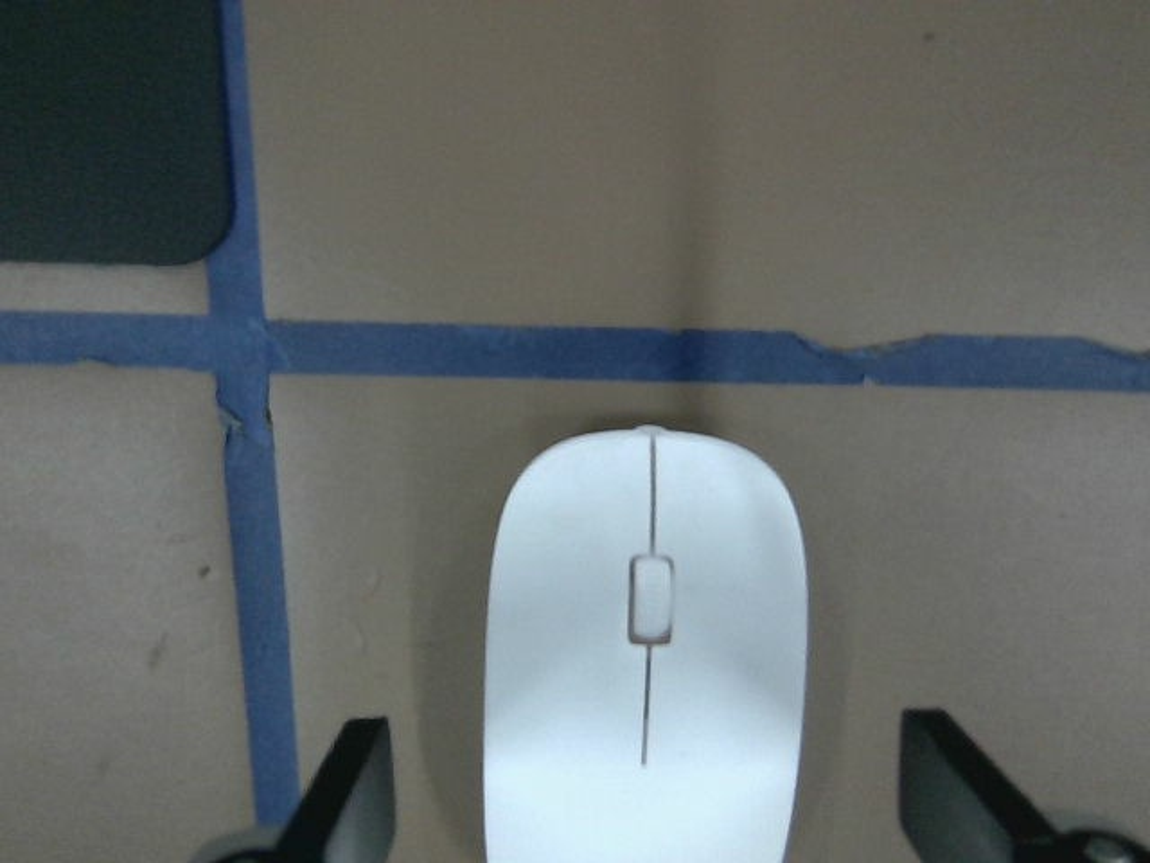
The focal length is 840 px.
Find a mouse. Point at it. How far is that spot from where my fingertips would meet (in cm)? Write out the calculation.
Where the fingertips would meet: at (640, 732), depth ≈ 16.0 cm
Mouse: at (644, 673), depth ≈ 14.9 cm
Ahead = object depth - fingertip depth = 14.9 - 16.0 = -1.1 cm
Right of the fingertips ≈ 0.0 cm
Down from the fingertips ≈ -1.4 cm
Total distance = sqrt(ahead^2 + right^2 + down^2) = sqrt((-1.1)^2 + 0.0^2 + (-1.4)^2) = 1.8 cm
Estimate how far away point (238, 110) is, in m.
0.14
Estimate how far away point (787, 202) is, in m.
0.15
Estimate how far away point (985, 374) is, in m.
0.16
